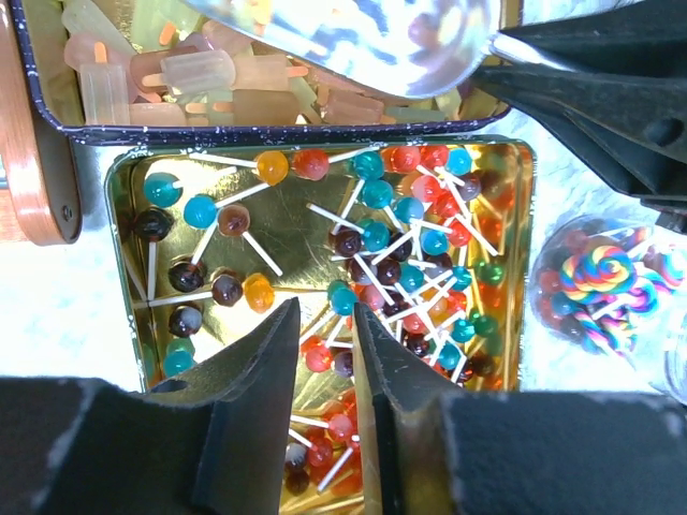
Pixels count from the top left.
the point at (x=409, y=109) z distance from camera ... 20.1 centimeters
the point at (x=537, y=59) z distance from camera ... 13.9 centimeters
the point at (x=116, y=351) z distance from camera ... 19.5 centimeters
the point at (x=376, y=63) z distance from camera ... 13.5 centimeters
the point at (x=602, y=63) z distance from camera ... 12.8 centimeters
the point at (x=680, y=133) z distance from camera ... 10.6 centimeters
